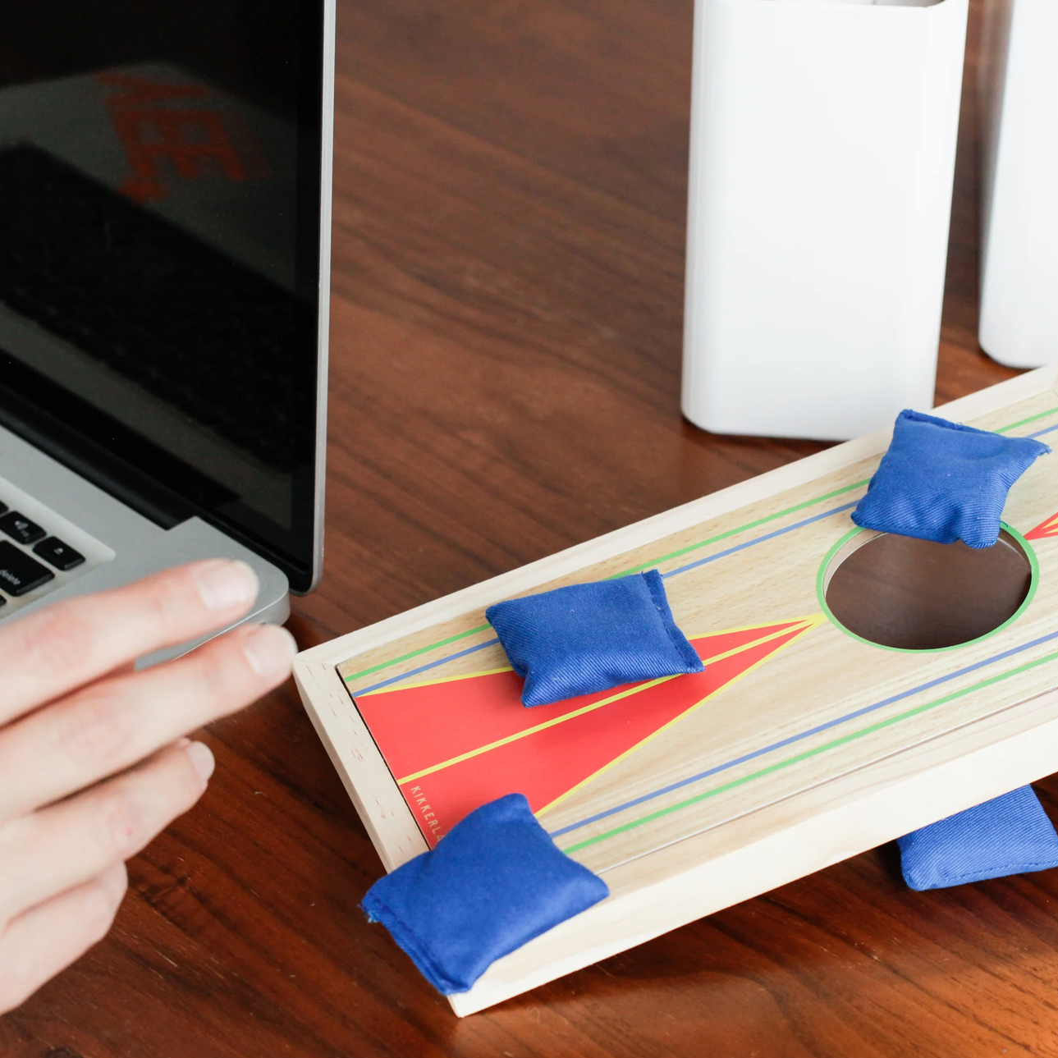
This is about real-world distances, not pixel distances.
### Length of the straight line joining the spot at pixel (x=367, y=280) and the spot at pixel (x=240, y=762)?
It's about 24.1 cm.

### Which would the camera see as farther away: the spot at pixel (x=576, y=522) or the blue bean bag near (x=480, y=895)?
The spot at pixel (x=576, y=522), it's more distant.

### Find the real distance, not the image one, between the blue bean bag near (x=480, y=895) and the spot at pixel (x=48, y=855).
It's about 10.6 cm.

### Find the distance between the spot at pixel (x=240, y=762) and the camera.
It's roughly 65.0 cm from the lens.

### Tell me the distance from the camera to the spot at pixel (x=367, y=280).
About 82.6 cm from the camera.

